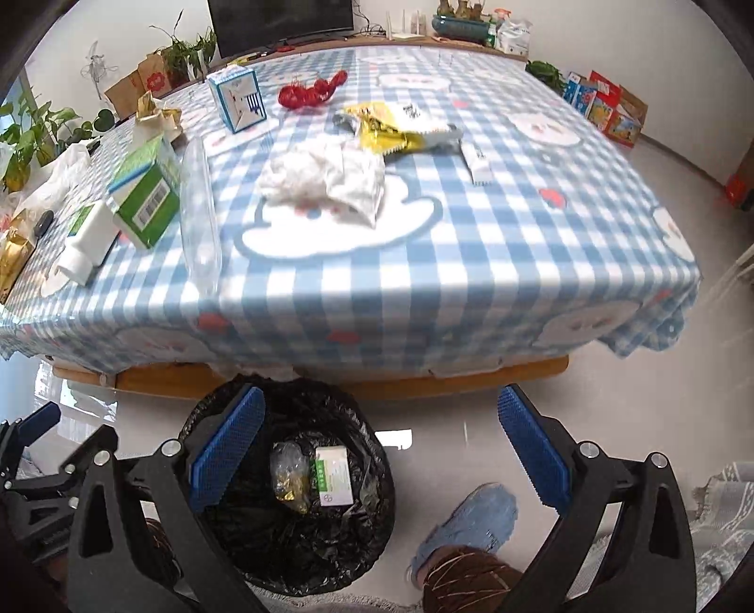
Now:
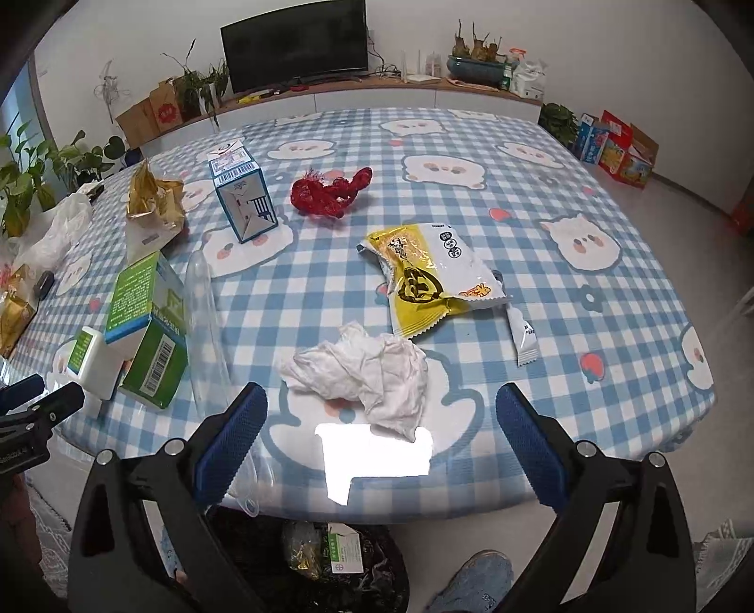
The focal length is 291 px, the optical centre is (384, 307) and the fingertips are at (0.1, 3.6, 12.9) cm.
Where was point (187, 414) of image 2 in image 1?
[171, 245]
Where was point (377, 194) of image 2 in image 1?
[353, 95]
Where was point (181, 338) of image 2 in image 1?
[176, 189]
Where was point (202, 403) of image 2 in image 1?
[187, 233]
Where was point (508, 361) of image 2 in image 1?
[464, 181]
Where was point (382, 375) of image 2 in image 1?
[343, 162]
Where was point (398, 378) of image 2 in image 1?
[357, 168]
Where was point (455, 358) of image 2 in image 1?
[414, 175]
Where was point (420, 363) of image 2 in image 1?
[377, 159]
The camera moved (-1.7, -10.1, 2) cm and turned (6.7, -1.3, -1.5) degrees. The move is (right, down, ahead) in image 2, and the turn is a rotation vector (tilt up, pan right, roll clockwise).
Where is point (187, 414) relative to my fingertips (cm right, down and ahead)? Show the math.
Same point in image 1: (171, 245)
Lens distortion: too large to triangulate
Estimated depth ≈ 15.3 cm
Right of the camera ≈ -13.2 cm
Down from the camera ≈ 7.2 cm
Offset = (right, down, depth) - fingertips = (-13.2, 7.2, 15.3) - (0.1, 3.6, 12.9) = (-13.3, 3.6, 2.4) cm
Would the fingertips close on that exact spot? no
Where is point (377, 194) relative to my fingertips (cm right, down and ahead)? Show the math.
Same point in image 1: (353, 95)
Lens distortion: too large to triangulate
Estimated depth ≈ 28.1 cm
Right of the camera ≈ -0.7 cm
Down from the camera ≈ -11.4 cm
Offset = (right, down, depth) - fingertips = (-0.7, -11.4, 28.1) - (0.1, 3.6, 12.9) = (-0.8, -15.0, 15.2) cm
Would the fingertips close on that exact spot? no
